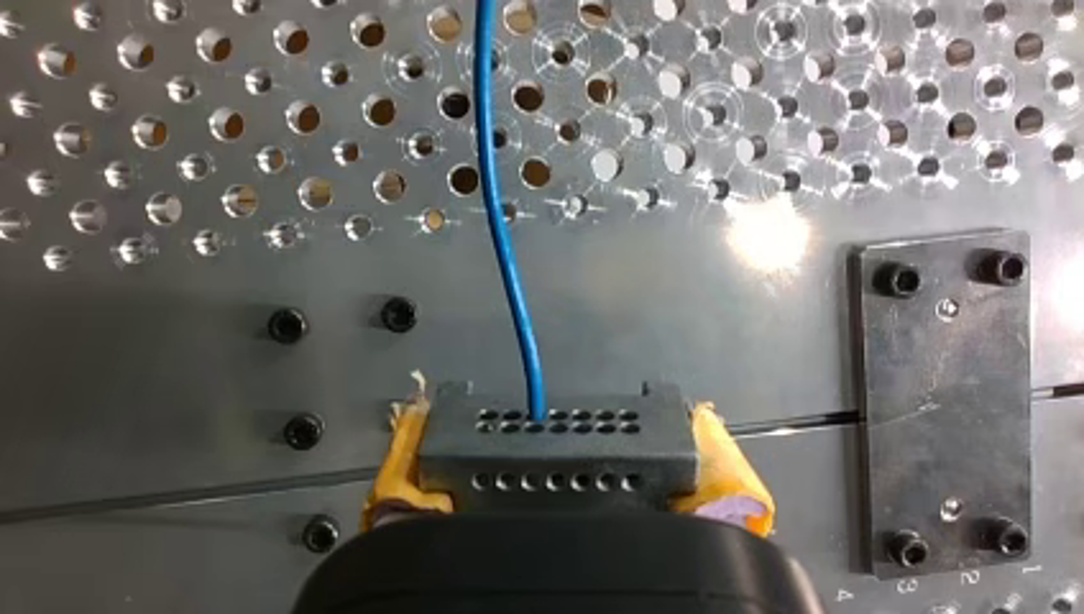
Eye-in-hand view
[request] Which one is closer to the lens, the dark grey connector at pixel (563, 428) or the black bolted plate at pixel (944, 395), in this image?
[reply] The dark grey connector
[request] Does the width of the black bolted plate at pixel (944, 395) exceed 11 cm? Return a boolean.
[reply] False
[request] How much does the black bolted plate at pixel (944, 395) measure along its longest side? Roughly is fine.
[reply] Approx. 10 cm
